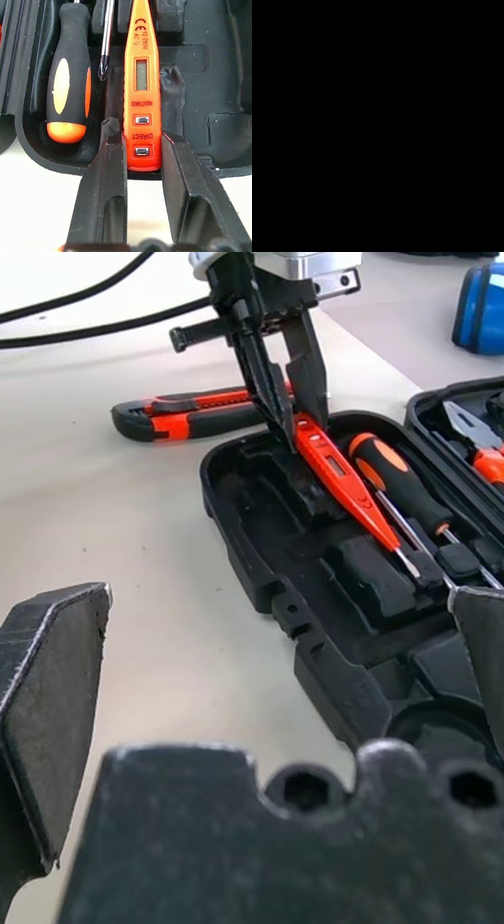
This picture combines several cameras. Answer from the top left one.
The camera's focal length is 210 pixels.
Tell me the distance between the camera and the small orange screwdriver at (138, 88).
approximately 9.4 cm

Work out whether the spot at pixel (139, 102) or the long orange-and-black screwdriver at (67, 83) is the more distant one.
the long orange-and-black screwdriver at (67, 83)

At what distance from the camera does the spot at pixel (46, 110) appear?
approximately 11.6 cm

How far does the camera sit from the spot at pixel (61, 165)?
approximately 10.1 cm

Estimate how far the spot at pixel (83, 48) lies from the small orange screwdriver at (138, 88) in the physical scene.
approximately 5.2 cm

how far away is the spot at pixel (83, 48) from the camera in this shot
approximately 12.4 cm

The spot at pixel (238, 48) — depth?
approximately 12.9 cm

